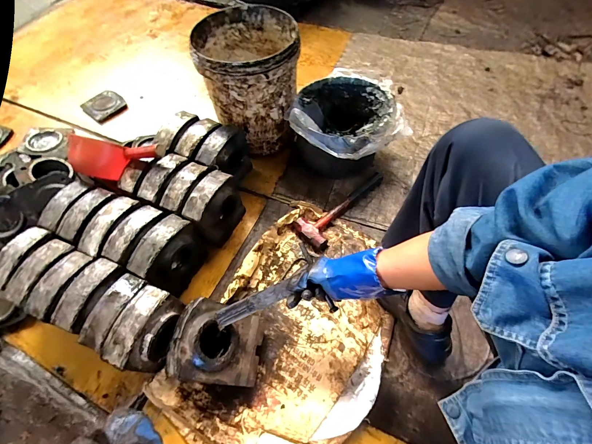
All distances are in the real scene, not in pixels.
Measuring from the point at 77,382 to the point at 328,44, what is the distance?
4.436ft

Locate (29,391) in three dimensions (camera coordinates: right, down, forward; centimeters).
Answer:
(-58.6, 37.3, 64.3)

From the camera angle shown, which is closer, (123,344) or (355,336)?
(123,344)

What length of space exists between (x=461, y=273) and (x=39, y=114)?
1456mm

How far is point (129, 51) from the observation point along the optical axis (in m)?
1.295

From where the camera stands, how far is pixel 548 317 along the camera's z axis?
231mm

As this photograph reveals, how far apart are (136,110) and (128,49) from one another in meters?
0.401

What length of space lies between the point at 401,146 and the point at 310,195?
357 millimetres

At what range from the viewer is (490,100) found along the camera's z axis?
0.996 meters

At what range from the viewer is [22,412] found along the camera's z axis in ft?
2.039

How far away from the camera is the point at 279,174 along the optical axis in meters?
0.968

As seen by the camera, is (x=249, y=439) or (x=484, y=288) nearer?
(x=484, y=288)

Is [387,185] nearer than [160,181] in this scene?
No

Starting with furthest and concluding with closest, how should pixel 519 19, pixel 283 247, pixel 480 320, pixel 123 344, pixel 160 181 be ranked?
pixel 519 19 > pixel 283 247 > pixel 160 181 > pixel 123 344 > pixel 480 320

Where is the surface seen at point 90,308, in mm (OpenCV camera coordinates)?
(-425, 180, 606)

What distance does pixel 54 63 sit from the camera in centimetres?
125.4

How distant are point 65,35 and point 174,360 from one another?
1.635 meters

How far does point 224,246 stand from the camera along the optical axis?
838 mm

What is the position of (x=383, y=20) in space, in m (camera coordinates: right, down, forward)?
(0.356, -0.820, 1.190)

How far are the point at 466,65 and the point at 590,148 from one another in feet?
1.536

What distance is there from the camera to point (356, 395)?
630 millimetres

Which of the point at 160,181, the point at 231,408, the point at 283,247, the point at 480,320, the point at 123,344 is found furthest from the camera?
the point at 283,247

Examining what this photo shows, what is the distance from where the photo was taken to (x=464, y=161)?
15.78 inches
